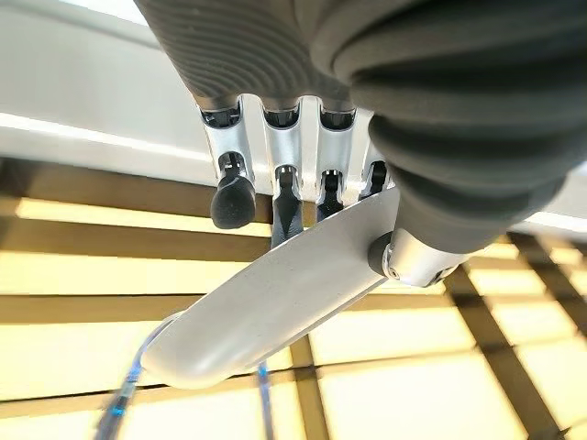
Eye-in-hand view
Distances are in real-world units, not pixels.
How distant is the spot at pixel (x=317, y=46) from the spot at pixel (x=457, y=236)? Reply in plain English.
Answer: The Euclidean distance from the spot at pixel (x=457, y=236) to the spot at pixel (x=317, y=46) measures 58 mm.
how far is it the spot at pixel (x=401, y=52) to the spot at pixel (x=173, y=378)
Reply in plain English.
Answer: A string stretched from the spot at pixel (x=401, y=52) to the spot at pixel (x=173, y=378) would measure 144 mm.
Give an estimate of the distance between the spot at pixel (x=164, y=376) and the spot at pixel (x=221, y=300). Reply in plain English.
Answer: A string stretched from the spot at pixel (x=164, y=376) to the spot at pixel (x=221, y=300) would measure 51 mm.
Find how much deeper the spot at pixel (x=173, y=378) is than the spot at pixel (x=457, y=236) in this image. Reply in plain English.
Answer: The camera's distance to the spot at pixel (x=173, y=378) is greater than its distance to the spot at pixel (x=457, y=236) by 50 mm.
please estimate depth for the spot at pixel (x=221, y=300)
Reply in plain English.
Answer: The distance between the camera and the spot at pixel (x=221, y=300) comes out to 115 mm.
does the spot at pixel (x=401, y=52) exceed 40 mm in distance from the camera
Return a boolean.
Answer: true
What's the depth to the spot at pixel (x=345, y=219)? Reply in plain English.
Answer: The spot at pixel (x=345, y=219) appears at a camera distance of 117 mm.
i need the depth for the spot at pixel (x=317, y=46)
Reply in plain English.
Answer: The spot at pixel (x=317, y=46) has a depth from the camera of 61 mm.
